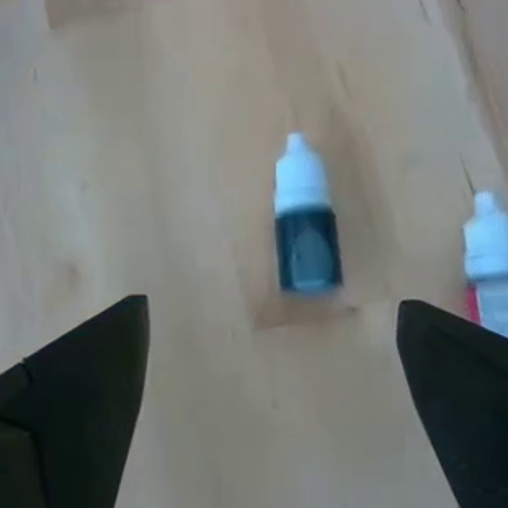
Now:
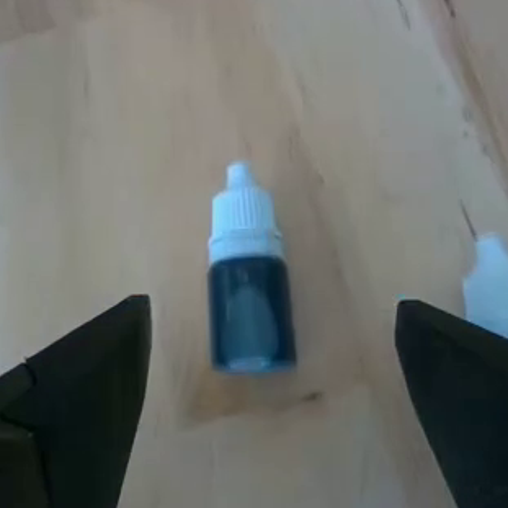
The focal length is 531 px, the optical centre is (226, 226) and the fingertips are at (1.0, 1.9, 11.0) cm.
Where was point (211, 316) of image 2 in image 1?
[279, 252]
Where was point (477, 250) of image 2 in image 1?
[475, 203]
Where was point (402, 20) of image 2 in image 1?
[421, 12]
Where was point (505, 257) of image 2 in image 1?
[495, 207]
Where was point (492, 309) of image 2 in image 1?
[484, 245]
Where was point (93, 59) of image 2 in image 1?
[163, 39]
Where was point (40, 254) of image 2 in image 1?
[129, 202]
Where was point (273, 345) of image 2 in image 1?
[329, 271]
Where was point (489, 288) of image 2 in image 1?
[482, 231]
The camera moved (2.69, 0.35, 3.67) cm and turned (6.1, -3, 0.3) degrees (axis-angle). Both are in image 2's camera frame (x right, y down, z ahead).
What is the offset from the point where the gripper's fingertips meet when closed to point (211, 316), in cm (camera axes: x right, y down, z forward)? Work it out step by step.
In image 1: (279, 252)
Lens distortion: small
Without the rotation = (279, 252) rotated by (-6.1, 3, -0.3) degrees = (308, 309)
Shift in x = 308 - 211 = 97 px
Pixels from centre = 308 - 226 = 82 px
Depth = (focal length × move right - pixels from centre × move ahead) / shift = (531 × 2.69 - 82 × 3.67) / 97 = (1428.39 - 300.94) / 97 = 1127.45 / 97 = 11.6 cm
Right of the camera = (x - centre x) × depth / focal length = (211 - 226) × 11.6 / 531 = -0.3 cm
Down from the camera = (y - centre y) × depth / focal length = (316 - 226) × 11.6 / 531 = 2.0 cm
From the fingertips = (right, down, depth) - fingertips = (-0.3, 2.0, 11.6) - (1.0, 1.9, 11.0) = (-1.3, 0.1, 0.6) cm
Between the fingers? maybe
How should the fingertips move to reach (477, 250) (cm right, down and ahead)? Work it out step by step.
In image 1: (475, 203)
Lens distortion: small
Without the rotation = (475, 203) rotated by (-6.1, 3, -0.3) degrees = (510, 258)
Shift in x = 510 - 477 = 33 px
Pixels from centre = 510 - 226 = 284 px
Depth = (focal length × move right - pixels from centre × move ahead) / shift = (531 × 2.69 - 284 × 3.67) / 33 = (1428.39 - 1042.28) / 33 = 386.11 / 33 = 11.7 cm
Right of the camera = (x - centre x) × depth / focal length = (477 - 226) × 11.7 / 531 = 5.5 cm
Down from the camera = (y - centre y) × depth / focal length = (250 - 226) × 11.7 / 531 = 0.5 cm
From the fingertips = (right, down, depth) - fingertips = (5.5, 0.5, 11.7) - (1.0, 1.9, 11.0) = (4.5, -1.4, 0.7) cm
Between the fingers? maybe
